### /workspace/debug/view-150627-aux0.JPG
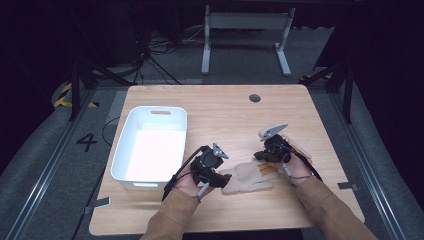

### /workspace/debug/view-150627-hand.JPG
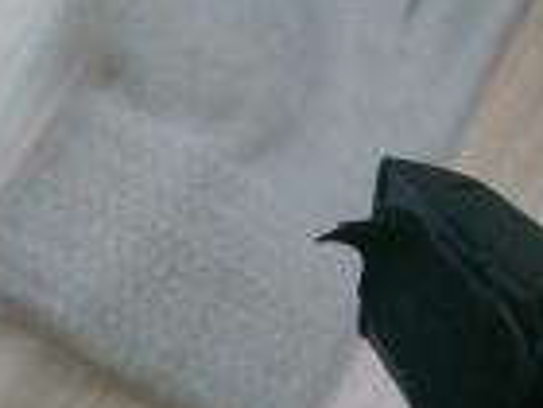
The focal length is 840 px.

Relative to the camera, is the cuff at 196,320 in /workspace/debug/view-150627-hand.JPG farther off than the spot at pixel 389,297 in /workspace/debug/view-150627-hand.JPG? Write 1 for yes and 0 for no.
1
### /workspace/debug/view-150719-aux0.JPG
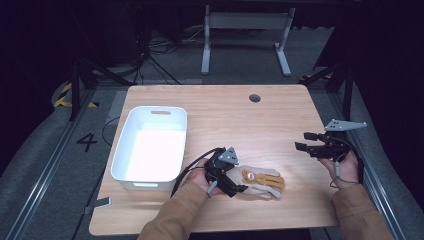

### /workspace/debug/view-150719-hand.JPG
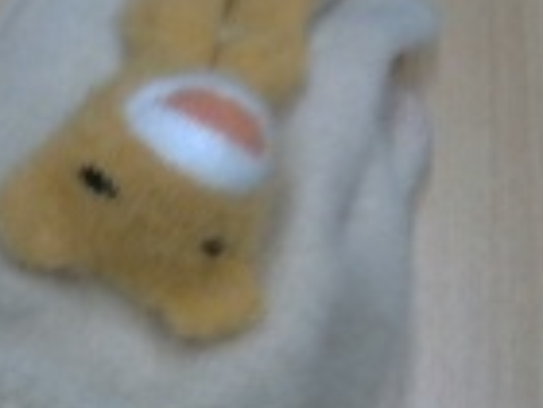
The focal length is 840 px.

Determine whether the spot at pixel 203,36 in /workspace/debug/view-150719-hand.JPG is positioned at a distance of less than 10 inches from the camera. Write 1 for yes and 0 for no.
1
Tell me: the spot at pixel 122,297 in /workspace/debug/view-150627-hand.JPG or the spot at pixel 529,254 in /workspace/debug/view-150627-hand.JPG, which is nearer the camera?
Looks like the spot at pixel 529,254 in /workspace/debug/view-150627-hand.JPG.
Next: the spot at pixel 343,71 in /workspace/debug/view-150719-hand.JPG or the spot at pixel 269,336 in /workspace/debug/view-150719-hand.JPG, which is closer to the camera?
The closer one is the spot at pixel 269,336 in /workspace/debug/view-150719-hand.JPG.
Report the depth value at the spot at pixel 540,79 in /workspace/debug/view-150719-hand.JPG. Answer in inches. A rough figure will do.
Depth: 9 inches.
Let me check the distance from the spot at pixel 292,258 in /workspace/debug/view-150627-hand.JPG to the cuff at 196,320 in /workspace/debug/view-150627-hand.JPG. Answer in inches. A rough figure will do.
Around 1 inch, point to point.
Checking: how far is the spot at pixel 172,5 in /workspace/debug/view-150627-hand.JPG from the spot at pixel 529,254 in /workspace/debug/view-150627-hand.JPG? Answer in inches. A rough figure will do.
My estimate is 4 inches.
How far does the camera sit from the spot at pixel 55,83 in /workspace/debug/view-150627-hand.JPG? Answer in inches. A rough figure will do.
Around 8 inches.
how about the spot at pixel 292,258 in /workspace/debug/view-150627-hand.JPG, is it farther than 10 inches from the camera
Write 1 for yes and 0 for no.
0
